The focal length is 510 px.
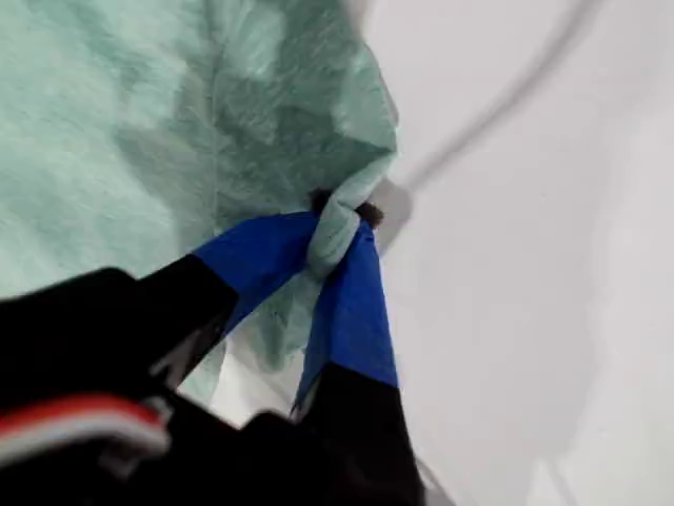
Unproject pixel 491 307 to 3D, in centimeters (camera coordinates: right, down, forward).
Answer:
(6.0, 2.0, 19.5)

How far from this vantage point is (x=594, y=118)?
148 millimetres

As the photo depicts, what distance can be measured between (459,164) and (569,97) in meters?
0.04

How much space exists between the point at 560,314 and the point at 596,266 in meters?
0.02

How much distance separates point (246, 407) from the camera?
0.867 feet

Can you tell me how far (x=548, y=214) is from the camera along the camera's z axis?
16.8cm

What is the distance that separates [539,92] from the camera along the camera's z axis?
0.15 m

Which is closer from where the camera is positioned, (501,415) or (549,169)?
(549,169)

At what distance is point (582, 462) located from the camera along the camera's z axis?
23.3 centimetres

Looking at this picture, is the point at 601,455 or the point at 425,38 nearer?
the point at 425,38

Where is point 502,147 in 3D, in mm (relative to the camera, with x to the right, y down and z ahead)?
(52, -32, 159)

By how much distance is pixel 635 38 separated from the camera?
0.14 metres

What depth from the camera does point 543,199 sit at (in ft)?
0.54

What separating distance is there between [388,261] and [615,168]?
0.261 ft

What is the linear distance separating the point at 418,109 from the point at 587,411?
0.15 meters

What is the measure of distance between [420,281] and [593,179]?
68mm

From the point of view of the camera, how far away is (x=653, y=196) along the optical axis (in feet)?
0.52

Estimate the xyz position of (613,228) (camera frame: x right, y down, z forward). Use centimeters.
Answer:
(8.9, -0.8, 16.6)

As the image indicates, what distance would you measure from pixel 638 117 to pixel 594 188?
2.3 centimetres

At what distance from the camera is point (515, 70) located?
5.74 inches
